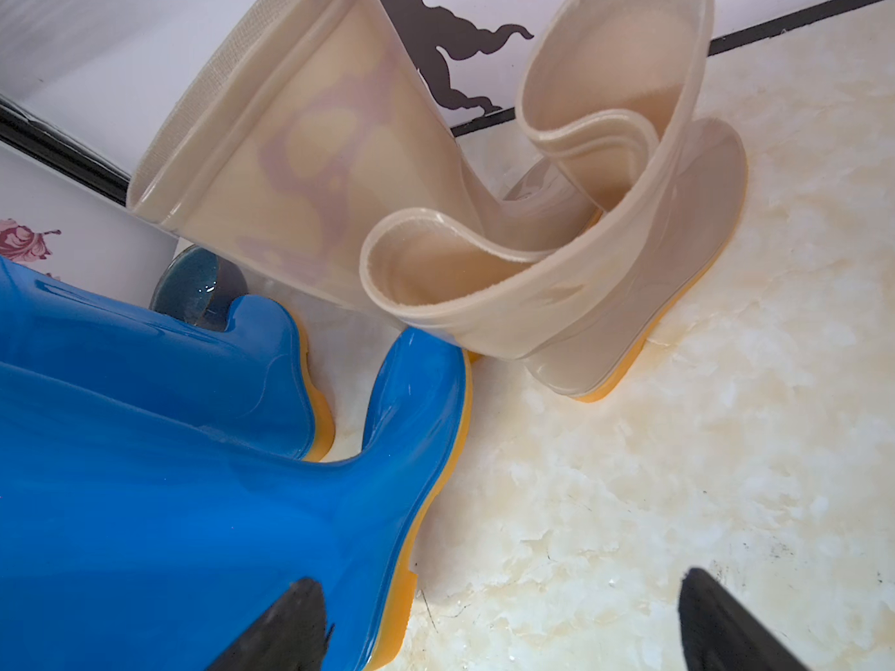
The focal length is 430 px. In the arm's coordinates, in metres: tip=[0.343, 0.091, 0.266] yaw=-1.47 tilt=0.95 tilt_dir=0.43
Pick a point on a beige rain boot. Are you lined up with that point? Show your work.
Beige rain boot: at (583, 109)
Where the gripper would land if lowered vertically: (652, 571)
Gap right in the image ≈ 0.027 m (measured parallel to the ground, though from here the point appears left of the landing spot)
Gap up in the image ≈ 0.126 m
Image right, in the arm's axes = (cos(yaw), sin(yaw)) = (cos(-1.47), sin(-1.47)) = (0.101, -0.995)
Image up, in the arm's axes = (-sin(yaw), cos(yaw)) = (0.995, 0.101)
Move = gap right × image right + gap up × image up = 0.027 × (0.101, -0.995) + 0.126 × (0.995, 0.101) = (0.128, -0.014) m
Target = tip + move = (0.343, 0.091) + (0.128, -0.014) = (0.471, 0.077) m
Length of the move = √(0.128² + (-0.014)²) = 0.129 m
Lined up (within 0.02 m)? 0.129 ≥ 0.02, so no
